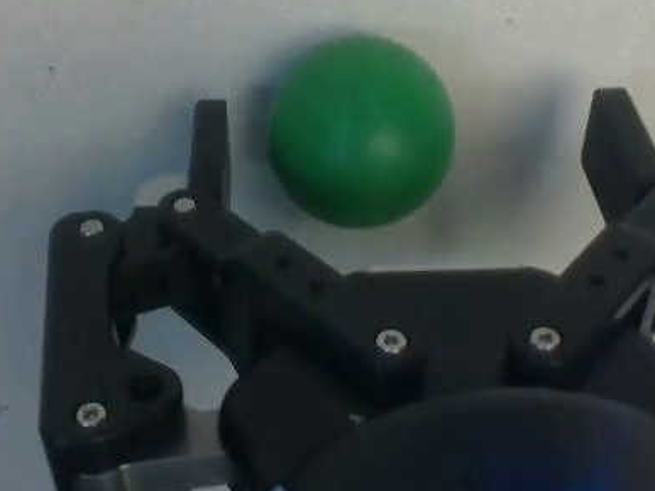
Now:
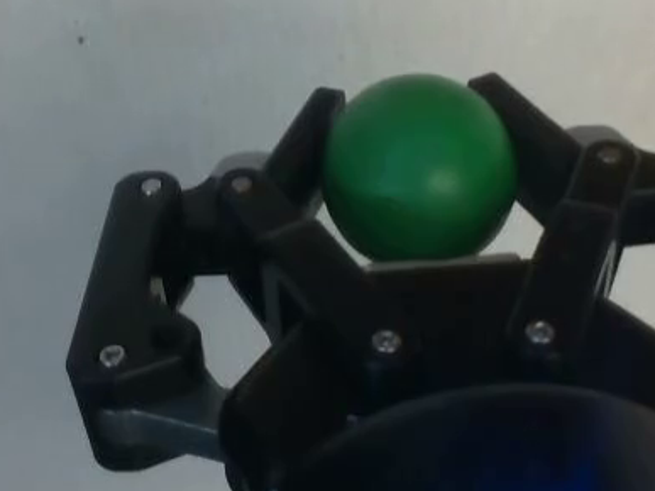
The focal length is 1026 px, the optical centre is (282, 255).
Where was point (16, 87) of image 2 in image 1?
out of view
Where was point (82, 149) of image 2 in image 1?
out of view
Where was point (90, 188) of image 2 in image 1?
out of view
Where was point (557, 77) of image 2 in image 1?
out of view
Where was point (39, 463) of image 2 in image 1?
out of view
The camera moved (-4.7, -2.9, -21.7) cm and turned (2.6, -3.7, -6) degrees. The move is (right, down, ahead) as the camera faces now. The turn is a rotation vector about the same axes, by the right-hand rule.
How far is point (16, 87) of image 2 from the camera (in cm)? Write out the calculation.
In image 1: out of view, so can't triangulate
Depth by eye: about 43.2 cm
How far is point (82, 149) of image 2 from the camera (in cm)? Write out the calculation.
In image 1: out of view, so can't triangulate
Depth by eye: about 44.9 cm
